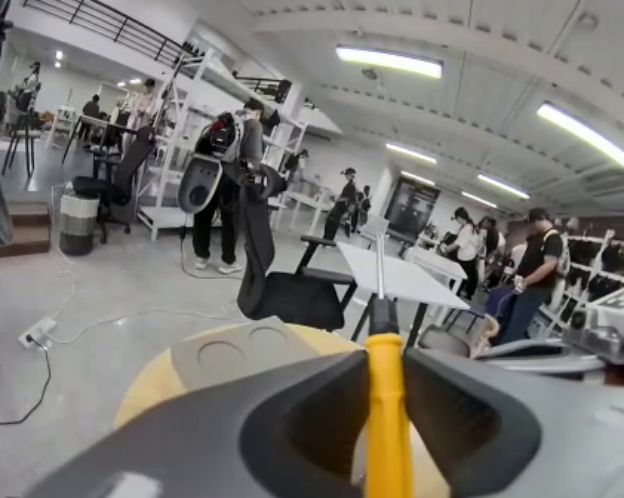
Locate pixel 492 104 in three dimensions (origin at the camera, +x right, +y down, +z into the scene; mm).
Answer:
(2115, -1850, 1853)

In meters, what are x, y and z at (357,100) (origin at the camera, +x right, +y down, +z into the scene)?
(0.692, -2.687, 3.511)

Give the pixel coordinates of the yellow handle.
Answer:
(390, 439)

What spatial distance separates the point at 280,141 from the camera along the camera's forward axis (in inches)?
148.15

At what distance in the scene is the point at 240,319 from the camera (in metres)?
1.697

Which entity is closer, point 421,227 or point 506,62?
point 506,62

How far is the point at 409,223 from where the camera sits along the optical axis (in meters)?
4.463

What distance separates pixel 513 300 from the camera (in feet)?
5.555

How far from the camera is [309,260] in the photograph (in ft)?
5.128

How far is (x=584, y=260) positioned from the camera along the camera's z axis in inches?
62.31

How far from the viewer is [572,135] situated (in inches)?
50.67

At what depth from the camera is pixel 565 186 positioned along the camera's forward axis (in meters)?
2.211

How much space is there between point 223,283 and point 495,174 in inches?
206.37

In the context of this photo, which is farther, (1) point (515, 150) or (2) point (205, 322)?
(1) point (515, 150)

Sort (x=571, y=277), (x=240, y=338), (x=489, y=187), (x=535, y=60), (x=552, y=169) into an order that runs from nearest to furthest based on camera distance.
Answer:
(x=240, y=338), (x=535, y=60), (x=571, y=277), (x=552, y=169), (x=489, y=187)

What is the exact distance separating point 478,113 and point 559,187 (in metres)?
2.360

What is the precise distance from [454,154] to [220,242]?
459.2 cm

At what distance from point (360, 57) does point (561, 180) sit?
383.0 centimetres
